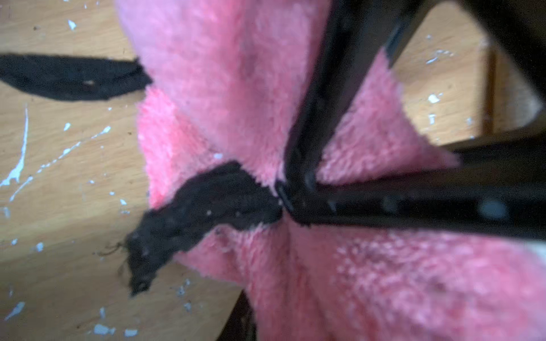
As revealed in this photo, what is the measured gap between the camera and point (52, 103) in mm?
121

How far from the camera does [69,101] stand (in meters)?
0.12

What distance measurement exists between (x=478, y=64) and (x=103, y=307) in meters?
0.27

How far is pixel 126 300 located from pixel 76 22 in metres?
0.17

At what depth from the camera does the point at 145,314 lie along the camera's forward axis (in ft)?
0.33

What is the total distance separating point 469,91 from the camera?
0.12m

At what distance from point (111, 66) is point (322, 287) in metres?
0.16

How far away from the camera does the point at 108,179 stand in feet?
0.37

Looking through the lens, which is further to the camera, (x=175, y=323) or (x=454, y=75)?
(x=454, y=75)

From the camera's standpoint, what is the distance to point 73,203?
0.364 feet

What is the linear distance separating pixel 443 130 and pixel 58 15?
0.868 ft

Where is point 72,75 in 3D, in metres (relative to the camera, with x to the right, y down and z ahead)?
(-0.123, -0.054, 0.114)

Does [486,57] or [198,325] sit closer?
[198,325]

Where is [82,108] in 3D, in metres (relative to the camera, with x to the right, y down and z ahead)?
(-0.124, -0.038, 0.120)

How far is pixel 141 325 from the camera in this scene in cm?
10.1

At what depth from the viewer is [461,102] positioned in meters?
0.12

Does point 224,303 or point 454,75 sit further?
point 454,75
